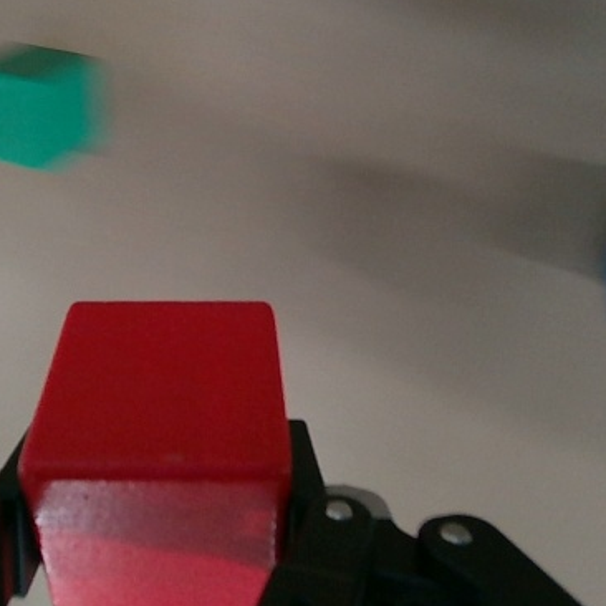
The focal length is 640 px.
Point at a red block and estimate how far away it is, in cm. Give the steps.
Pixel: (154, 459)
Endpoints: (22, 457), (290, 457)
Size in the image = 290 - 22 = 268 px
Real size ≈ 4.8 cm
Depth = focal length * real size / size in the image = 640 * 4.8 / 268 = 11.5 cm
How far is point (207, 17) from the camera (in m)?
0.308
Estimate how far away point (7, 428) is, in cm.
54.4
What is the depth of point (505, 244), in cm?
30.0
